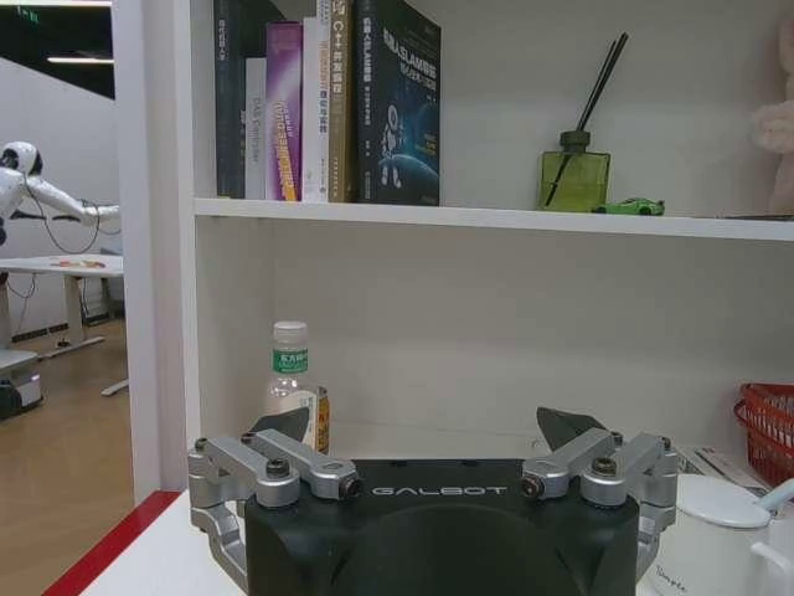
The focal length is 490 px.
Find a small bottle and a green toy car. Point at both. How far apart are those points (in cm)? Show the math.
Small bottle: at (575, 174), depth ≈ 67.0 cm
Green toy car: at (635, 205), depth ≈ 56.3 cm
Difference across the image ≈ 7.2 cm
Depth difference = 67.0 - 56.3 = 10.7 cm
Total distance = √(difference across the image² + depth difference²) = √(7.2² + 10.7²) = 12.9 cm
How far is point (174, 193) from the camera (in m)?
0.760
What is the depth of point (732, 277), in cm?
70.6
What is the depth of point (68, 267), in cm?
296.8
